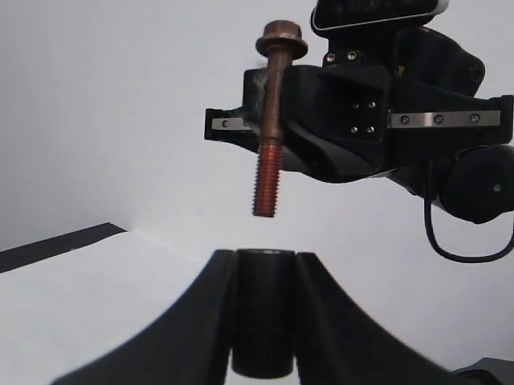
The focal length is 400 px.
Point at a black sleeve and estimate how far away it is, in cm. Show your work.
Position in the image: (264, 322)
Edges: (234, 313), (293, 315)
Size in pixels = √((293 - 234)² + (315 - 313)²) = 59 px
Physical size ≈ 1.6 cm
Depth = focal length × physical size / size in pixels = 400 × 1.6 / 59 = 10.8 cm
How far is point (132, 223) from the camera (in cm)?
87.9
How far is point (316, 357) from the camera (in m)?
0.081
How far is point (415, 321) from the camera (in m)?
0.682
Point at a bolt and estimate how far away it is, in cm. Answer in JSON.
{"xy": [265, 184], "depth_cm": 14.6}
